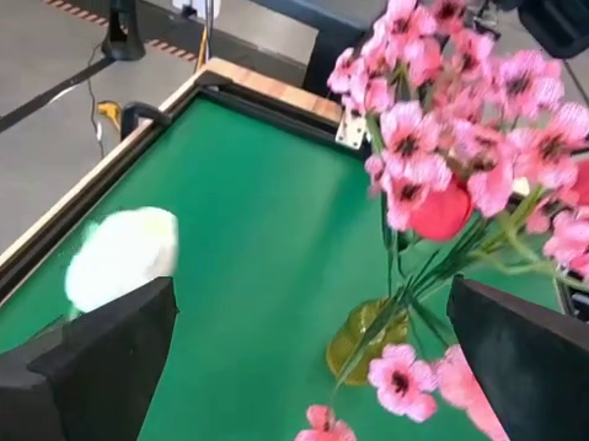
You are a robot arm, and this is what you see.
Should the TCP slide left or right to align with the vase? Tell me briefly. Right, as far as I can tell.
